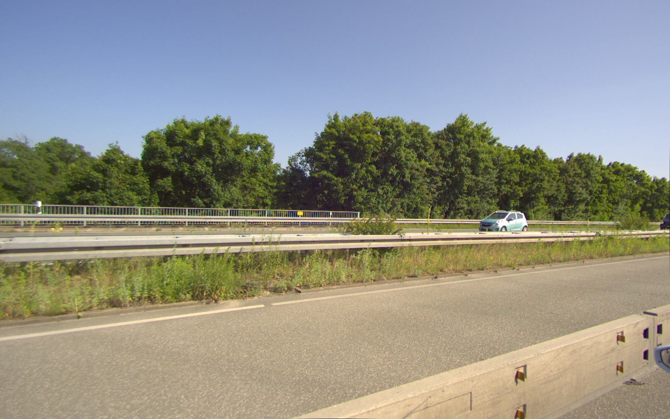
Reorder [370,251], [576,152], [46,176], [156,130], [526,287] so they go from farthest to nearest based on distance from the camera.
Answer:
[46,176]
[576,152]
[156,130]
[370,251]
[526,287]

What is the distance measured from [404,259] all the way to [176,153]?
18.3 m

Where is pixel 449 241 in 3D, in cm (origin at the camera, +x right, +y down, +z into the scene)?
(328, 83, 1002)

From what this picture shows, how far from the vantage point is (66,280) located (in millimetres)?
5776

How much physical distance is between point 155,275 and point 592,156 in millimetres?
58121

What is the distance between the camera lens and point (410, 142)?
31200 mm

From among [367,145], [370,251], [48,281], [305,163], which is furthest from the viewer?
[305,163]

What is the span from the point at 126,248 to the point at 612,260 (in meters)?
14.5

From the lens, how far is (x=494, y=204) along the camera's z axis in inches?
1487

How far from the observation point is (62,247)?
5496 millimetres

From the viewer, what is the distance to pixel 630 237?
14.1 metres

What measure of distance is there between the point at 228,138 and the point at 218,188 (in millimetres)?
3743

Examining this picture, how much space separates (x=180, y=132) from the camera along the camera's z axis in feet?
73.1

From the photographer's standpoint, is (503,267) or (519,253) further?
(519,253)

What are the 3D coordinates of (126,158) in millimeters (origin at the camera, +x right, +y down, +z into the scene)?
(-12972, -3160, 21118)

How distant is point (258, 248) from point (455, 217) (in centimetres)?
3030

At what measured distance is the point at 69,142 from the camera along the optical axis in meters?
66.0

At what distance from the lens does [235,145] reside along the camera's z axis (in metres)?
23.5

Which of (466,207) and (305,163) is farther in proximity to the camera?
(466,207)

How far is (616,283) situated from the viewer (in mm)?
7945

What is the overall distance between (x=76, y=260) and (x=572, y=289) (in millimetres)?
9428

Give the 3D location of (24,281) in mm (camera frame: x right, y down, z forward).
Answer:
(-5031, 1074, 5531)

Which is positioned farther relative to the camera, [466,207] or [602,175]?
[602,175]
